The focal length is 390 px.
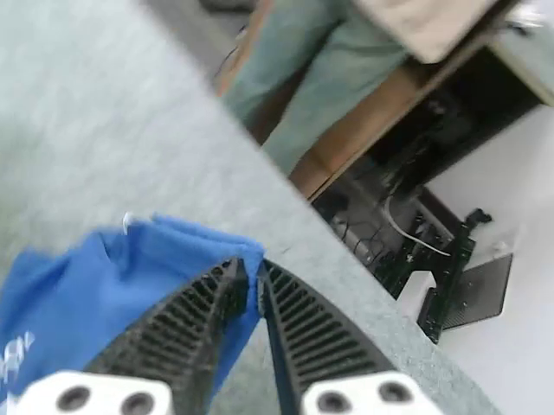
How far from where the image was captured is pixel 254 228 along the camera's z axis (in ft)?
1.432

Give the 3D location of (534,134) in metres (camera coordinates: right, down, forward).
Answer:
(0.890, -0.232, 1.340)

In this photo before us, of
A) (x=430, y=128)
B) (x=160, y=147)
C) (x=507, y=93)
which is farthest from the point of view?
(x=430, y=128)

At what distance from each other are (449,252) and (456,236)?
9.8 cm

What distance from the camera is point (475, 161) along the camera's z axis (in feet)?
4.977

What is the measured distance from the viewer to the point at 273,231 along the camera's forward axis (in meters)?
0.446

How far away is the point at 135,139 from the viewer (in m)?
0.420

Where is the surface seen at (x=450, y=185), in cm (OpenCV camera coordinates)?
(72.8, -7.1, 161.5)

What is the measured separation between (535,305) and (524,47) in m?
0.658

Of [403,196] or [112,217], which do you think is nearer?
[112,217]

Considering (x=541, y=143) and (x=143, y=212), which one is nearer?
(x=143, y=212)

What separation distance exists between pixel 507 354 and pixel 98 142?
37.84 inches

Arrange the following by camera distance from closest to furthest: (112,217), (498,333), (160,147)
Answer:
(112,217) < (160,147) < (498,333)

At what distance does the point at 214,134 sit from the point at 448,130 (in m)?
1.230

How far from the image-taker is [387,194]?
165.4 cm

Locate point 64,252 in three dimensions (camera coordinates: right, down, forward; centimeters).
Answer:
(-17.9, 4.2, 34.0)

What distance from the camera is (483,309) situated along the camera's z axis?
1096mm

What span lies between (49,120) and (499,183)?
1498 mm

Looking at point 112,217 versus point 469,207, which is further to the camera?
point 469,207

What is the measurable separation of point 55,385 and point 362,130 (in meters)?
1.128

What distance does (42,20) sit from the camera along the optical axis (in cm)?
43.4

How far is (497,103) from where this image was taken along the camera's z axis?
1.302 metres

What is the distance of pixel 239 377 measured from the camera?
1.175ft
